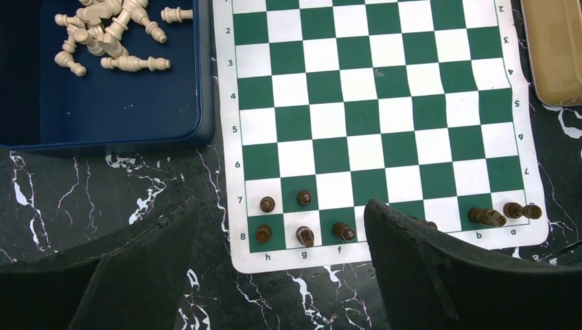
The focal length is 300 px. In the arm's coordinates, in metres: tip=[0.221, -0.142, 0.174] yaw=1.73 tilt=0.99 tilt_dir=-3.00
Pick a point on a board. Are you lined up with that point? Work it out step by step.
Board: at (373, 87)
Going straight down, the gripper lands at: (278, 201)
Error right in the image ~ 0.101 m
Error up in the image ~ 0.122 m
Image right, in the arm's axes = (cos(yaw), sin(yaw)) = (cos(1.73), sin(1.73)) = (-0.159, 0.987)
Image up, in the arm's axes = (-sin(yaw), cos(yaw)) = (-0.987, -0.159)
Move = error right * image right + error up * image up = 0.101 * (-0.159, 0.987) + 0.122 * (-0.987, -0.159) = (-0.136, 0.080) m
Target = tip + move = (0.221, -0.142) + (-0.136, 0.080) = (0.085, -0.062) m
Length of the move = sqrt((-0.136)**2 + 0.080**2) = 0.158 m
Lined up (within 0.02 m)? 0.158 >= 0.02, so no
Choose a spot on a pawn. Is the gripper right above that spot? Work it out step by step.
Pawn: at (63, 58)
Going straight down, the gripper lands at: (278, 201)
Error right in the image ~ -0.221 m
Error up in the image ~ 0.144 m
Image right, in the arm's axes = (cos(yaw), sin(yaw)) = (cos(1.73), sin(1.73)) = (-0.159, 0.987)
Image up, in the arm's axes = (-sin(yaw), cos(yaw)) = (-0.987, -0.159)
Move = error right * image right + error up * image up = -0.221 * (-0.159, 0.987) + 0.144 * (-0.987, -0.159) = (-0.107, -0.241) m
Target = tip + move = (0.221, -0.142) + (-0.107, -0.241) = (0.114, -0.383) m
Length of the move = sqrt((-0.107)**2 + (-0.241)**2) = 0.264 m
Lined up (within 0.02 m)? 0.264 >= 0.02, so no
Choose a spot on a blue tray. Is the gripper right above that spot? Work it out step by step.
Blue tray: at (114, 111)
Going straight down, the gripper lands at: (278, 201)
Error right in the image ~ -0.174 m
Error up in the image ~ 0.093 m
Image right, in the arm's axes = (cos(yaw), sin(yaw)) = (cos(1.73), sin(1.73)) = (-0.159, 0.987)
Image up, in the arm's axes = (-sin(yaw), cos(yaw)) = (-0.987, -0.159)
Move = error right * image right + error up * image up = -0.174 * (-0.159, 0.987) + 0.093 * (-0.987, -0.159) = (-0.064, -0.187) m
Target = tip + move = (0.221, -0.142) + (-0.064, -0.187) = (0.157, -0.329) m
Length of the move = sqrt((-0.064)**2 + (-0.187)**2) = 0.198 m
Lined up (within 0.02 m)? 0.198 >= 0.02, so no
